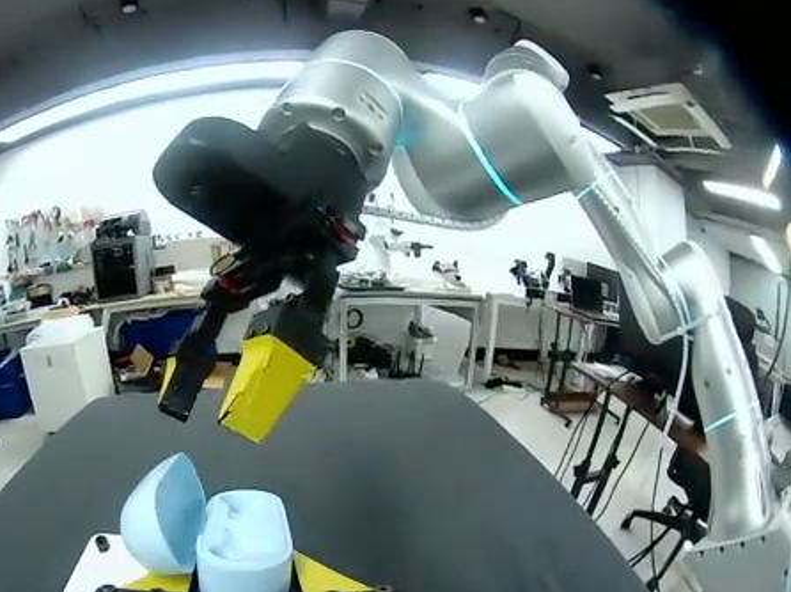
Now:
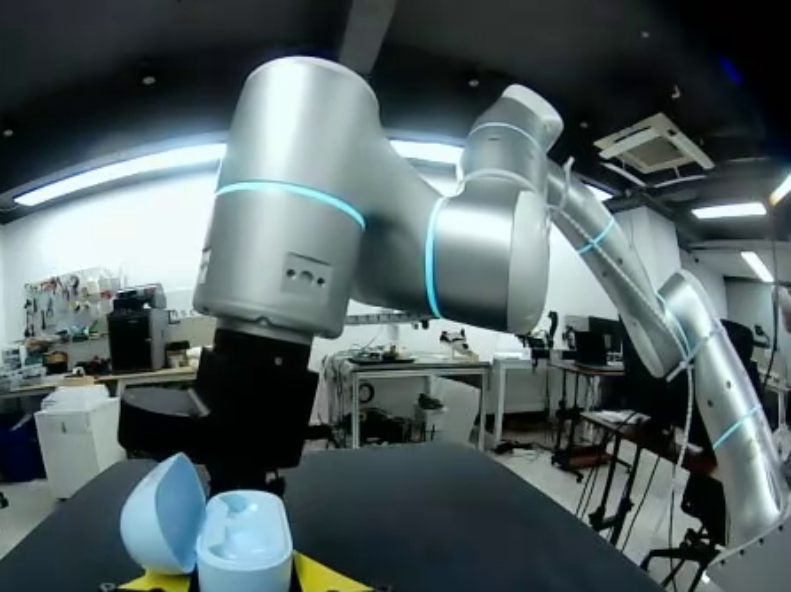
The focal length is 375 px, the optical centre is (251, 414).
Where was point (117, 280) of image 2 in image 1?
[101, 208]
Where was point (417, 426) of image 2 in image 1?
[406, 354]
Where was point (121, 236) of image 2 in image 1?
[103, 164]
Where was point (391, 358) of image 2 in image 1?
[381, 285]
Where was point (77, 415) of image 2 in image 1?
[62, 347]
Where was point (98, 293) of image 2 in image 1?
[81, 222]
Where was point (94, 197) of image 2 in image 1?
[75, 127]
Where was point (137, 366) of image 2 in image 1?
[122, 292]
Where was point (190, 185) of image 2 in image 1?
[175, 110]
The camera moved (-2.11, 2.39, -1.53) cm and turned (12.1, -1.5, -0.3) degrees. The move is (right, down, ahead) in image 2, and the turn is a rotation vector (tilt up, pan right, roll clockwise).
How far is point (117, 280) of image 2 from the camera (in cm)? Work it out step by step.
In image 1: (101, 208)
Lens distortion: too large to triangulate
Estimated depth: about 303.6 cm
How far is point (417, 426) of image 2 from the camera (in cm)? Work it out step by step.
In image 1: (406, 354)
Lens distortion: too large to triangulate
Estimated depth: about 274.8 cm
